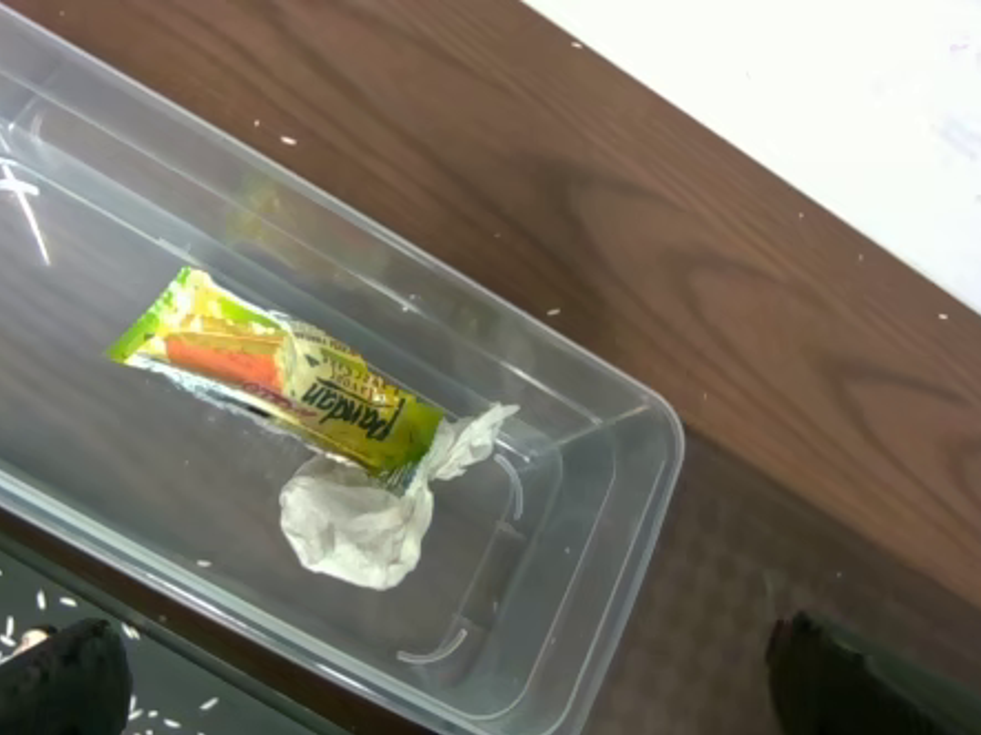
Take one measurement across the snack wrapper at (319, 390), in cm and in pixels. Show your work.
True span ≈ 13.3 cm
Endpoints: (149, 310), (430, 442)
Span in pixels = √((430 - 149)² + (442 - 310)²) = 310 px
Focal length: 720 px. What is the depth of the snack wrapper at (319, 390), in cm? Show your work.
Depth = focal length · true span / span in pixels = 720 · 13.3 / 310 = 30.9 cm
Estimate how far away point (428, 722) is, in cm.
21.6
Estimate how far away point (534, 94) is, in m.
0.415
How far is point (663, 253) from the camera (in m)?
0.407
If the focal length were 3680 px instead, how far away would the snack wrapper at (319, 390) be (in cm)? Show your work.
Depth = focal length · true span / span in pixels = 3680 · 13.3 / 310 = 157.9 cm
